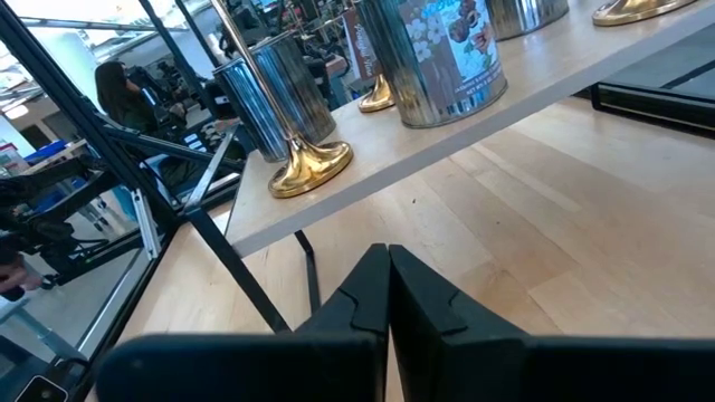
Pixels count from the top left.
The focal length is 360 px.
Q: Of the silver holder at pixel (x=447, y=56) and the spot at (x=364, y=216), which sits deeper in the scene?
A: The spot at (x=364, y=216) is further.
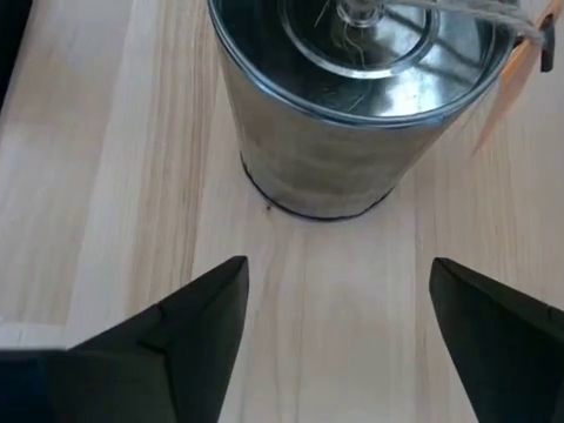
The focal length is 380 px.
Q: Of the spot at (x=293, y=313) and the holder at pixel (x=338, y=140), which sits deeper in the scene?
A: The spot at (x=293, y=313) is further.
